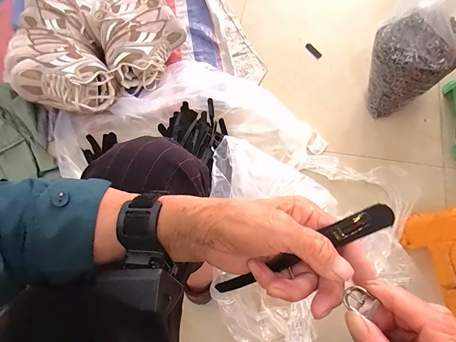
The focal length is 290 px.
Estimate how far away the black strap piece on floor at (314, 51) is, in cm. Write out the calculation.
Edge pixels: (306, 44), (320, 58)
True span ≈ 6.1 cm
Span in pixels = √((320 − 306)² + (58 − 44)²) = 20 px
Depth = focal length × true span ÷ span in pixels = 290 × 6.1 ÷ 20 = 88.5 cm
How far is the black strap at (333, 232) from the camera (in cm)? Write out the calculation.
Edge pixels: (215, 287), (393, 211)
True span ≈ 14.8 cm
Span in pixels = √((393 − 215)² + (287 − 211)²) = 194 px
Depth = focal length × true span ÷ span in pixels = 290 × 14.8 ÷ 194 = 22.1 cm
